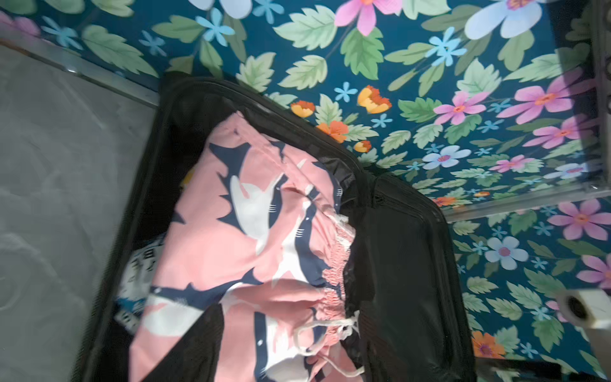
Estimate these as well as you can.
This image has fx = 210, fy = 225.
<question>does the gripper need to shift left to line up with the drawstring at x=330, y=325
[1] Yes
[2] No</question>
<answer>2</answer>
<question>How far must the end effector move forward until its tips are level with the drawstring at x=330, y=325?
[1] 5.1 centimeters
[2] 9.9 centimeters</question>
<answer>2</answer>
